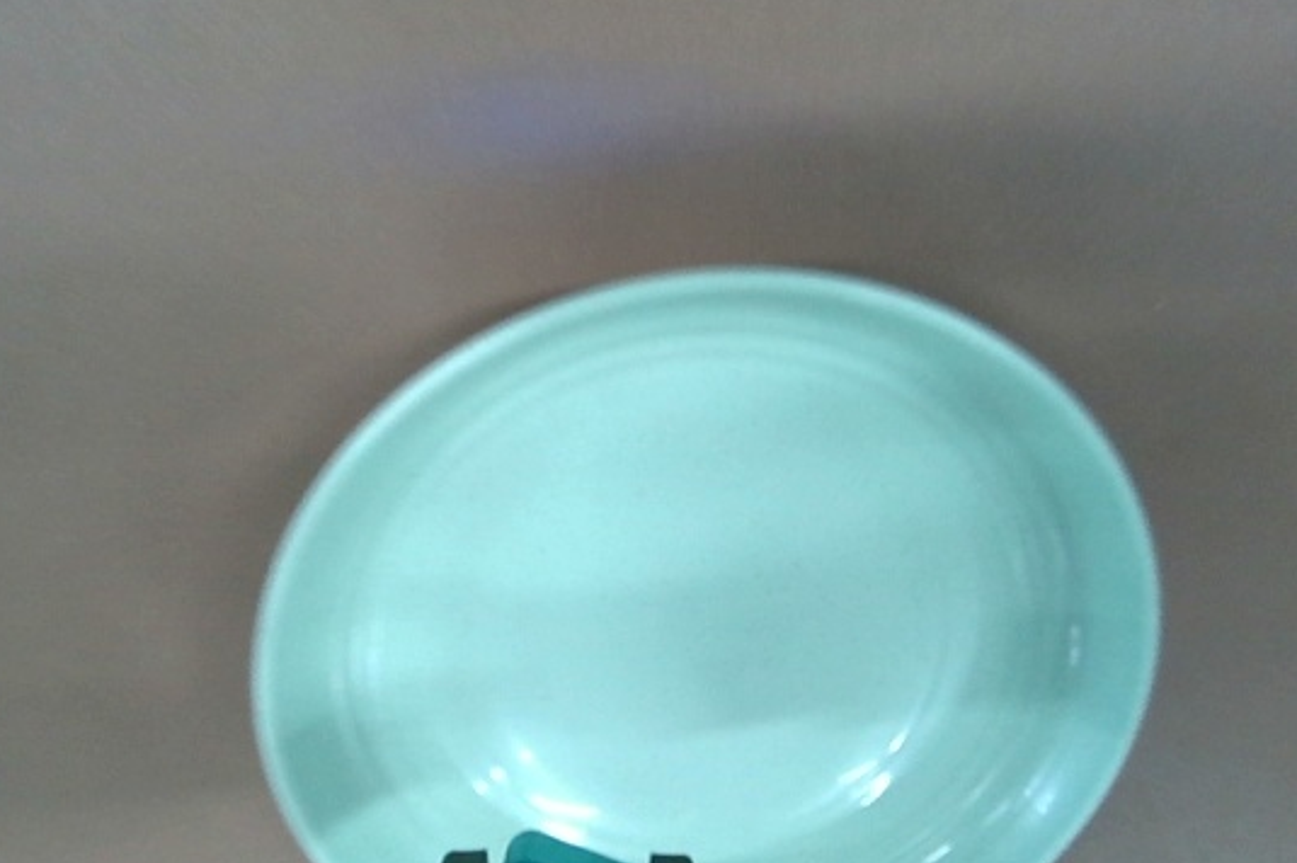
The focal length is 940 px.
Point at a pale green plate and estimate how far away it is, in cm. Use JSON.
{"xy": [750, 570], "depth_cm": 21.5}
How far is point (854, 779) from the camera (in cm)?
24.4
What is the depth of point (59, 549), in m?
0.207
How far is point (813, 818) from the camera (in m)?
0.250
